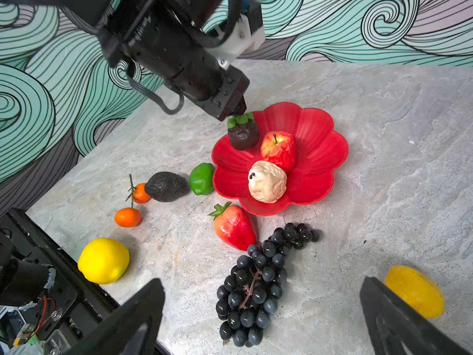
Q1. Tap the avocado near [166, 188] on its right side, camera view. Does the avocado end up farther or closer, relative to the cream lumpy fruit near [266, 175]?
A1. farther

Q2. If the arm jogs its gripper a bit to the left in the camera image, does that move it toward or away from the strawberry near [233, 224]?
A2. toward

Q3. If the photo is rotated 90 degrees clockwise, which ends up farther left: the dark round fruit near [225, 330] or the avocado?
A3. the dark round fruit

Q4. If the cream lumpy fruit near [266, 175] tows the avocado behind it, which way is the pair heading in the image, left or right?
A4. right

